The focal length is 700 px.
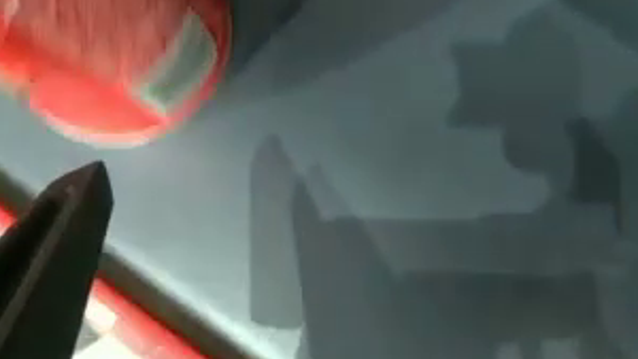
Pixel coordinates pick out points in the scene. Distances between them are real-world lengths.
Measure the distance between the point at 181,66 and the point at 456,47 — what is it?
8.3 cm

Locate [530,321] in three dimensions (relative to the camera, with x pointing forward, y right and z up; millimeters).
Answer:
(197, 63, -42)

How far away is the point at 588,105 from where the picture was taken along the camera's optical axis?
207mm

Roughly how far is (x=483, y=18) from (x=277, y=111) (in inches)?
2.77

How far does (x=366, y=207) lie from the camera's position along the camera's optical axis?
207 millimetres

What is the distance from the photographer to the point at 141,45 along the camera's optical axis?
7.04 inches

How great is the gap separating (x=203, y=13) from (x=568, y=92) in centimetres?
11.2

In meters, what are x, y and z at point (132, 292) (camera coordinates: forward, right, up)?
(0.211, -0.056, -0.035)

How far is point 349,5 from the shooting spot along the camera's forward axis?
219mm

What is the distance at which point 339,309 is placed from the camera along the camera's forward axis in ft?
0.664

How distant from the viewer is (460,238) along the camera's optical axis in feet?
0.665

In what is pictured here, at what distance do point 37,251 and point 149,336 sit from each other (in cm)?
11.4

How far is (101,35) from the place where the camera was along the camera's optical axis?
0.165 m

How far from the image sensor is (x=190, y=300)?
0.208 meters

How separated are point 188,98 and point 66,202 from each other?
103 mm

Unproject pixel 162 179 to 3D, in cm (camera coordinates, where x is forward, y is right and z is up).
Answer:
(21.5, -4.7, -0.1)

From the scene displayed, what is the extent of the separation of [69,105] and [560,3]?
14.8 centimetres

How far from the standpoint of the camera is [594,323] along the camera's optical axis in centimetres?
19.5
